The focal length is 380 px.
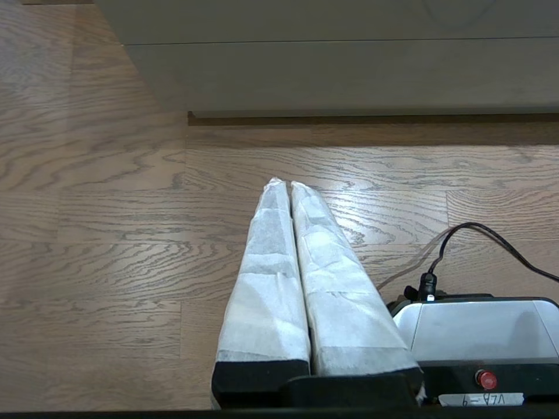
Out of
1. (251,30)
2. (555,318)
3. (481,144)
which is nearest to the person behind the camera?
(251,30)

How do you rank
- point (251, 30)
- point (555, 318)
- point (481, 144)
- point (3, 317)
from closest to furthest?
point (251, 30) → point (555, 318) → point (3, 317) → point (481, 144)

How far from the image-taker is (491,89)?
78.5 cm

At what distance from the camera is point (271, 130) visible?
935mm

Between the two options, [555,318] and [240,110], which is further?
[240,110]

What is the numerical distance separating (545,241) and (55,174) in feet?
3.847

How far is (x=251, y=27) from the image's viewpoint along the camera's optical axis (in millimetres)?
555

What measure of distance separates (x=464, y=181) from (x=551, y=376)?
45.4 cm

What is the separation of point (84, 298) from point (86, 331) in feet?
0.241

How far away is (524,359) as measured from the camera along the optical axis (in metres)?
0.629

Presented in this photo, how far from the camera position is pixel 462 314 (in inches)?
24.83

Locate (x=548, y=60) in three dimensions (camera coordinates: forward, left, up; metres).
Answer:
(0.674, -0.453, 0.252)

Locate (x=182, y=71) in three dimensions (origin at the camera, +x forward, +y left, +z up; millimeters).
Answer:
(668, 174, 246)

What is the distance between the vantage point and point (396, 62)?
66.2 cm

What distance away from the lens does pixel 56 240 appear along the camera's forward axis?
33.98 inches

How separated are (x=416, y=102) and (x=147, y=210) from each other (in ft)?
2.131

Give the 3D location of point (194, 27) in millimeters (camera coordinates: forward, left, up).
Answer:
(549, 124, 265)

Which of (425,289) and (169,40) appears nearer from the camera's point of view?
(169,40)

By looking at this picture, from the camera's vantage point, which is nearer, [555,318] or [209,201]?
[555,318]

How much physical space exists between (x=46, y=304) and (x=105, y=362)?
19.2 cm

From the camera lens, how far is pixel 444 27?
1.876ft

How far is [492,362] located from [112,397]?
757mm

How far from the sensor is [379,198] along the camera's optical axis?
91.9cm
